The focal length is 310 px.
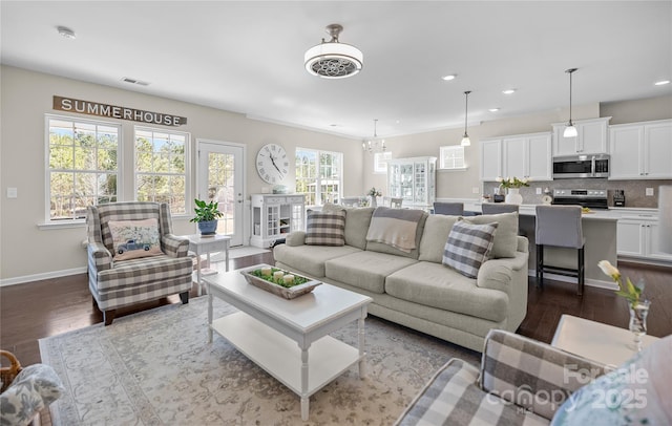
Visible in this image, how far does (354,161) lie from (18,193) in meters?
6.56

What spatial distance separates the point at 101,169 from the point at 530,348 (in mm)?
5313

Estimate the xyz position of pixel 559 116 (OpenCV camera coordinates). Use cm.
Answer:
(409, -176, 562)

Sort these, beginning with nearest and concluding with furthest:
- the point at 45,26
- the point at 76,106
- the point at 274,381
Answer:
the point at 274,381
the point at 45,26
the point at 76,106

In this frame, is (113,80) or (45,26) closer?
(45,26)

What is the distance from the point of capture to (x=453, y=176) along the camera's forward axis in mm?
7043

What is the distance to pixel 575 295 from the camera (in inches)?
133

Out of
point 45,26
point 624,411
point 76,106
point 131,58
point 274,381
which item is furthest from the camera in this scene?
point 76,106

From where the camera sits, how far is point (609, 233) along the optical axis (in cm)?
352

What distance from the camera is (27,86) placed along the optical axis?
3.71m

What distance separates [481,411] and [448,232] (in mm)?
1940

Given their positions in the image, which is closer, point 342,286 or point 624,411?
point 624,411

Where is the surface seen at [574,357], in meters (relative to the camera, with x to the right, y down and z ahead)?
(0.82, 0.50, 1.06)

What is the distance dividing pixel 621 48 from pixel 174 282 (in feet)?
17.0

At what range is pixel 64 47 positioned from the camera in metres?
3.15

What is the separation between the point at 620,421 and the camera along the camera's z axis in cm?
65

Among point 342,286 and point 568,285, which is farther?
point 568,285

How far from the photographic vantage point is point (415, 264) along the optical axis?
2740mm

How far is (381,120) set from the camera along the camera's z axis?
21.1 ft

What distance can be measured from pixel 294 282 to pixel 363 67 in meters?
2.84

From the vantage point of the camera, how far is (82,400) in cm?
172

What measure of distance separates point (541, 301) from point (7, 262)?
6098 millimetres

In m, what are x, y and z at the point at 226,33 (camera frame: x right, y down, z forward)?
(-1.03, -1.69, 2.88)
